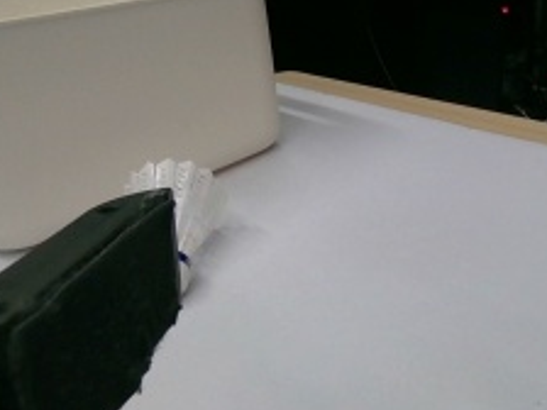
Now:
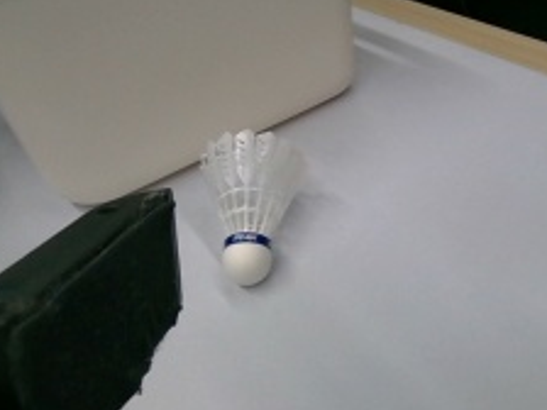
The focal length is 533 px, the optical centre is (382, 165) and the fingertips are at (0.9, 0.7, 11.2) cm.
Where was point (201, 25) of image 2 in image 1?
[127, 75]
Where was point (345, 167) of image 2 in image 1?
[271, 205]
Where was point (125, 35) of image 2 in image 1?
[53, 80]
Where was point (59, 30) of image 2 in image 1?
out of view
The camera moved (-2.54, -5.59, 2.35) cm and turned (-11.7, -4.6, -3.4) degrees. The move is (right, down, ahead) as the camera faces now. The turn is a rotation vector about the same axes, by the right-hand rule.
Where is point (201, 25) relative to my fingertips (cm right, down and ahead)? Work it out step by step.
Same point in image 1: (127, 75)
Lens distortion: small
Corrected for the turn = (127, 75) rotated by (11.7, 4.6, 3.4) degrees = (174, -52)
Parallax in y = -52 - 25 = -77 px
Pixels from centre = -52 - 165 = -217 px
Depth = (focal length · move down - pixels from centre · move ahead) / parallax = (533 · (-5.59) - (-217) · 2.35) / (-77) = (-2979.47 - (-509.95)) / (-77) = -2469.52 / (-77) = 32.1 cm
Right of the camera = (x - centre x) · depth / focal length = (201 - 382) · 32.1 / 533 = -10.9 cm
Down from the camera = (y - centre y) · depth / focal length = (25 - 165) · 32.1 / 533 = -8.4 cm
Offset = (right, down, depth) - fingertips = (-10.9, -8.4, 32.1) - (0.9, 0.7, 11.2) = (-11.8, -9.1, 20.9) cm
If I closed now, would that point be between the fingertips? no
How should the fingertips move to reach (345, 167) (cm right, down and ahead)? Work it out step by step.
Same point in image 1: (271, 205)
Lens distortion: small
Corrected for the turn = (271, 205) rotated by (11.7, 4.6, 3.4) degrees = (316, 91)
Parallax in y = 91 - 167 = -76 px
Pixels from centre = 91 - 165 = -74 px
Depth = (focal length · move down - pixels from centre · move ahead) / parallax = (533 · (-5.59) - (-74) · 2.35) / (-76) = (-2979.47 - (-173.9)) / (-76) = -2805.57 / (-76) = 36.9 cm
Right of the camera = (x - centre x) · depth / focal length = (345 - 382) · 36.9 / 533 = -2.6 cm
Down from the camera = (y - centre y) · depth / focal length = (167 - 165) · 36.9 / 533 = 0.1 cm
Offset = (right, down, depth) - fingertips = (-2.6, 0.1, 36.9) - (0.9, 0.7, 11.2) = (-3.5, -0.6, 25.7) cm
If I closed now, would that point be between the fingertips? no
